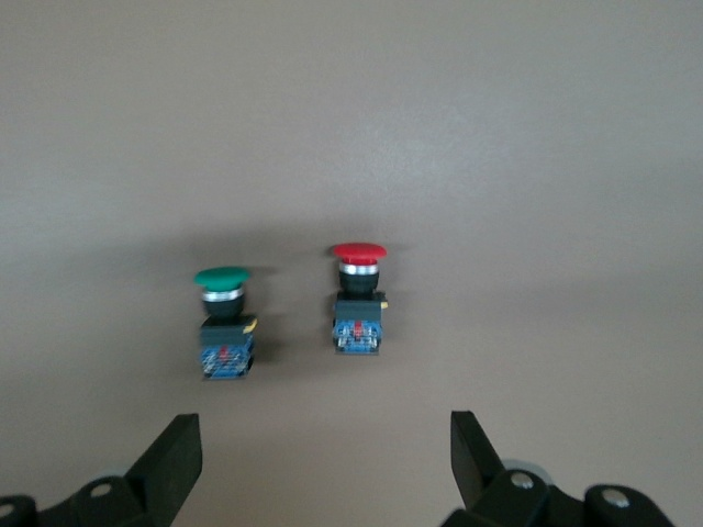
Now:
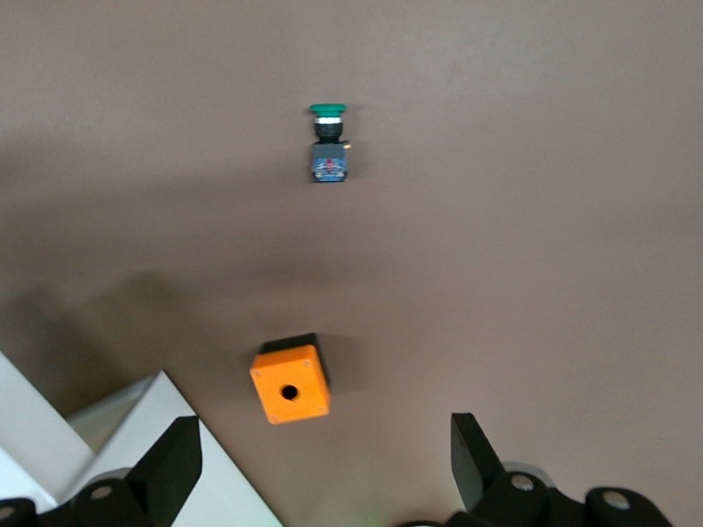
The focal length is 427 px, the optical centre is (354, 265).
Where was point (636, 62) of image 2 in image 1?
[622, 213]
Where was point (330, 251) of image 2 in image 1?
[235, 460]
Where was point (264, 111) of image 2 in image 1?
[138, 279]
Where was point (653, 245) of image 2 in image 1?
[672, 438]
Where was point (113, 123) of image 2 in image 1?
out of view
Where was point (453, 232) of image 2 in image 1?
[404, 429]
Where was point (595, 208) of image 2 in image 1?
[592, 392]
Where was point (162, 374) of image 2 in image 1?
out of view
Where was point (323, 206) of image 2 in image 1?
[224, 401]
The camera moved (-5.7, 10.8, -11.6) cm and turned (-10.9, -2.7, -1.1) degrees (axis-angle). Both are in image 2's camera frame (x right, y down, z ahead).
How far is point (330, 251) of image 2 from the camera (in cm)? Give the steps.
Match in image 1: (235, 460)
Lens distortion: small
Corrected for the turn = (235, 460) rotated by (10.9, 2.7, 1.1) degrees = (261, 365)
Parallax in y = 365 - 251 = 114 px
Pixels from centre = 365 - 265 = 100 px
Depth = (focal length * move down - pixels from centre * move ahead) / parallax = (427 * 10.8 - 100 * (-11.6)) / 114 = (4611.6 - (-1160)) / 114 = 5771.6 / 114 = 50.6 cm
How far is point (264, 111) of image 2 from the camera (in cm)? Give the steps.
Match in image 1: (138, 279)
Lens distortion: small
Corrected for the turn = (138, 279) rotated by (10.9, 2.7, 1.1) degrees = (161, 194)
Parallax in x = 161 - 264 = -103 px
Pixels from centre = 161 - 354 = -193 px
Depth = (focal length * move right - pixels from centre * move ahead) / parallax = (427 * (-5.7) - (-193) * (-11.6)) / (-103) = (-2433.9 - 2238.8) / (-103) = -4672.7 / (-103) = 45.4 cm
